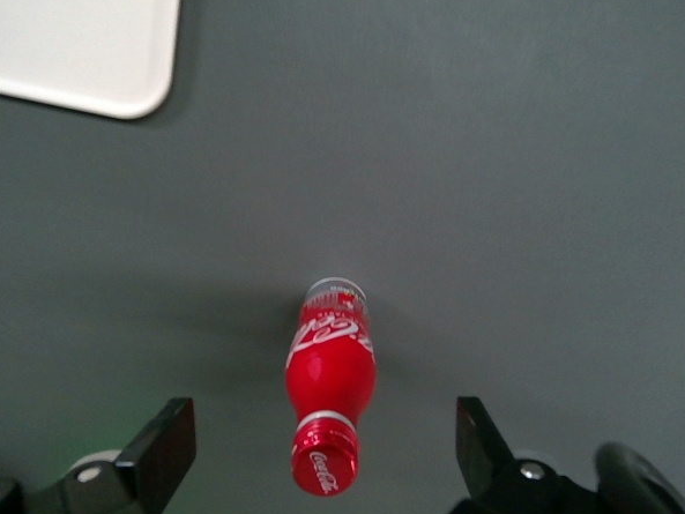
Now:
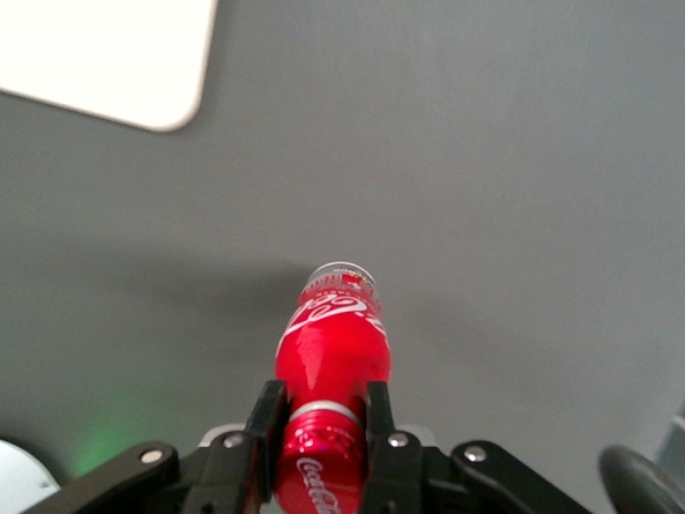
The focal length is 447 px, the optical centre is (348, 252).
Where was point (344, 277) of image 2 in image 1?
[340, 296]
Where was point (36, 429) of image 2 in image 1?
[36, 463]
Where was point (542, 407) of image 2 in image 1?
[573, 427]
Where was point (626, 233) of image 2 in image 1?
[656, 234]
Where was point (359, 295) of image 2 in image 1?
[352, 315]
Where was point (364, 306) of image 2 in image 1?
[356, 327]
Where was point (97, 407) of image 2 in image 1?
[98, 438]
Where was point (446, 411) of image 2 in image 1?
hidden
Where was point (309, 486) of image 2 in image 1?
moved
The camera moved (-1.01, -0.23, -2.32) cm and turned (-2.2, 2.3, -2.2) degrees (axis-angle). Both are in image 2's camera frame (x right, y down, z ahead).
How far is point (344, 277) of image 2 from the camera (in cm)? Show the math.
Same point in image 1: (340, 296)
Lens distortion: small
Without the rotation = (340, 296) rotated by (2.2, -2.3, 2.2) degrees = (321, 278)
Parallax in x = 321 − 344 = -23 px
Pixels from centre = 321 − 348 = -27 px
Depth = (focal length × move right − pixels from centre × move ahead) ÷ parallax = (447 × (-1.01) − (-27) × (-2.32)) ÷ (-23) = (-451.47 − 62.64) ÷ (-23) = -514.11 ÷ (-23) = 22.4 cm
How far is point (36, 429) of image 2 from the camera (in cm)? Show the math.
Same point in image 1: (36, 463)
Lens distortion: small
Without the rotation = (36, 463) rotated by (2.2, -2.3, 2.2) degrees = (6, 436)
Parallax in x = 6 − 36 = -30 px
Pixels from centre = 6 − 348 = -342 px
Depth = (focal length × move right − pixels from centre × move ahead) ÷ parallax = (447 × (-1.01) − (-342) × (-2.32)) ÷ (-30) = (-451.47 − 793.44) ÷ (-30) = -1244.91 ÷ (-30) = 41.5 cm
